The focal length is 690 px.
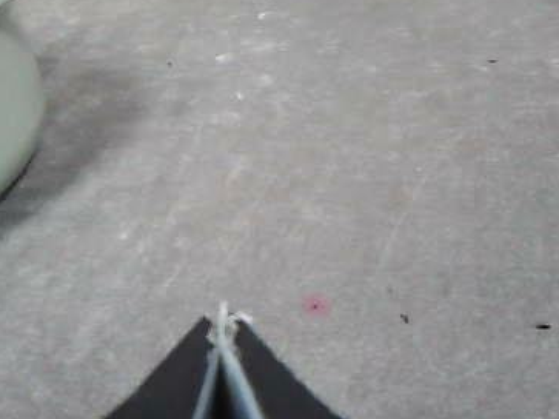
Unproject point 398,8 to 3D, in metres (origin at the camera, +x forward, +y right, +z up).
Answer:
(0.559, 0.094, 0.160)

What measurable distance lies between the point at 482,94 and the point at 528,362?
0.699 feet

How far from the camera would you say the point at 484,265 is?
313 mm

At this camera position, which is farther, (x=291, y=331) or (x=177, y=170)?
(x=177, y=170)

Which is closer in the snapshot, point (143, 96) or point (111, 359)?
point (111, 359)

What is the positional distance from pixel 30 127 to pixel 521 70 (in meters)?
0.308

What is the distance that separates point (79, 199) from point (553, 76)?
11.84 inches

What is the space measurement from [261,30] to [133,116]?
0.152 meters

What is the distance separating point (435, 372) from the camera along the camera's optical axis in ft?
0.877

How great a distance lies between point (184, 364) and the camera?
10.6 centimetres

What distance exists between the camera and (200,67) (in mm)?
497

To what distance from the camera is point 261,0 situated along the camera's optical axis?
59.3 centimetres

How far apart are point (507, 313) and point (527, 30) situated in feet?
0.951

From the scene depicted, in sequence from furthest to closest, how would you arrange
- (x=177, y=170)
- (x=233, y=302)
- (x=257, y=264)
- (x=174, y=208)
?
(x=177, y=170), (x=174, y=208), (x=257, y=264), (x=233, y=302)

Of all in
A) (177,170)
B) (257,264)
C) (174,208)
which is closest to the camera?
(257,264)

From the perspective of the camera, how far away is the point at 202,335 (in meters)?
0.118

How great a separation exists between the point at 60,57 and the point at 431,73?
0.277m

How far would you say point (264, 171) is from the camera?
382 millimetres

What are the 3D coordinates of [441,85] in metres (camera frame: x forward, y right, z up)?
(0.450, 0.102, 0.079)

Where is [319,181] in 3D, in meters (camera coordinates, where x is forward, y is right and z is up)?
(0.372, 0.021, 0.015)

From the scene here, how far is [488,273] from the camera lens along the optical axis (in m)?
0.309

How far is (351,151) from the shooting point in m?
0.393

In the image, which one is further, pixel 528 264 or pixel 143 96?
pixel 143 96
